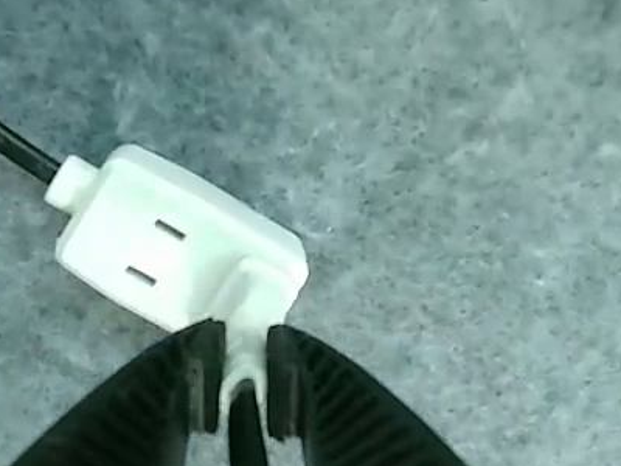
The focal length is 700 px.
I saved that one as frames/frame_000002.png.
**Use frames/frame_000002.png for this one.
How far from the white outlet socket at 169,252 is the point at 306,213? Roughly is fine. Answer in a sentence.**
It comes to 26 millimetres.

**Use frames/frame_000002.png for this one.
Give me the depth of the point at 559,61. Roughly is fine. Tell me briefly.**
Around 121 millimetres.

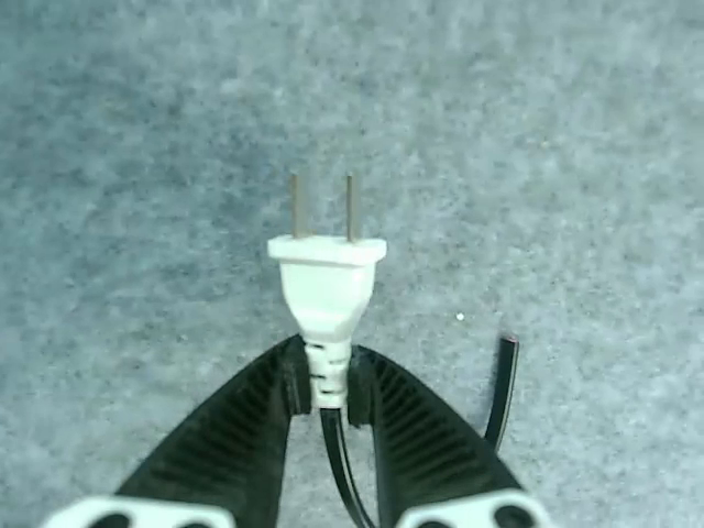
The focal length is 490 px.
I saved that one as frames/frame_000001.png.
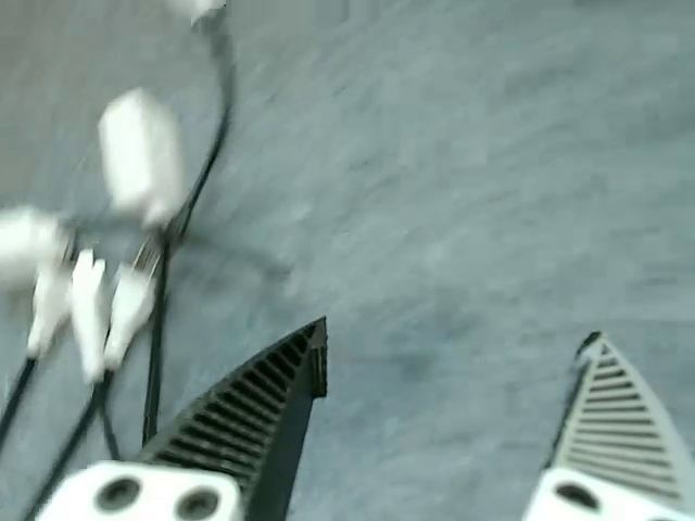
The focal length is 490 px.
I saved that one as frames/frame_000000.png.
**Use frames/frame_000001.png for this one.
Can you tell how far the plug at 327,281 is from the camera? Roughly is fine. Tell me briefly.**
Close to 106 millimetres.

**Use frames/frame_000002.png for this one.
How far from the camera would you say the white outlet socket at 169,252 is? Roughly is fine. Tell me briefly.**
Maybe 124 millimetres.

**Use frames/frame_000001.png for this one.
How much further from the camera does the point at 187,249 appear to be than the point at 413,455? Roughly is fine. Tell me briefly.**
48 millimetres behind.

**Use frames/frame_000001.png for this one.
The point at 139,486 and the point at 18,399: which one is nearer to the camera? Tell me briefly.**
The point at 139,486, by the look of it.

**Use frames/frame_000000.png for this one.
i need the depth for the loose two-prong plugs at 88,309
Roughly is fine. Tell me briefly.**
About 219 millimetres.

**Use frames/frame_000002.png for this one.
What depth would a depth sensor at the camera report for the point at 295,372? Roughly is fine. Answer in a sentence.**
The point at 295,372 sits about 113 millimetres away.

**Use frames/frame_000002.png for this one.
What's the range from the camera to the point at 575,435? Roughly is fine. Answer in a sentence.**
It's roughly 151 millimetres from the lens.

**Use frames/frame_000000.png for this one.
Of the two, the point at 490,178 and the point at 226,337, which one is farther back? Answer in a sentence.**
I'd go with the point at 226,337.

